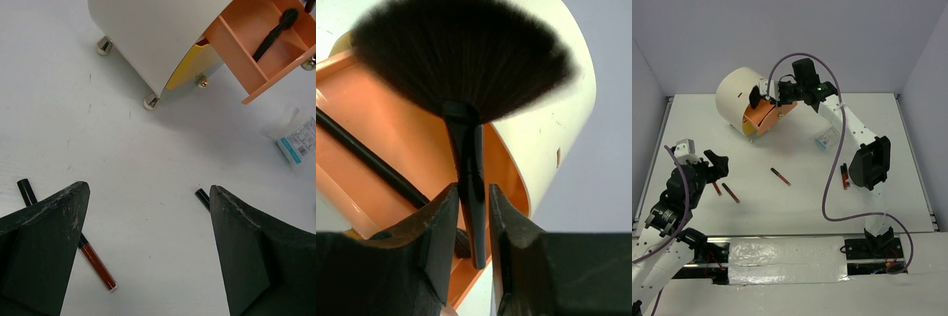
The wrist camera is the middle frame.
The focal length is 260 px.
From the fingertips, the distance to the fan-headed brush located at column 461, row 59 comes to 3 in.
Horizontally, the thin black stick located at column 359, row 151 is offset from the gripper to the left.
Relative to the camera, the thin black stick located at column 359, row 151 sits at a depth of 7 in.
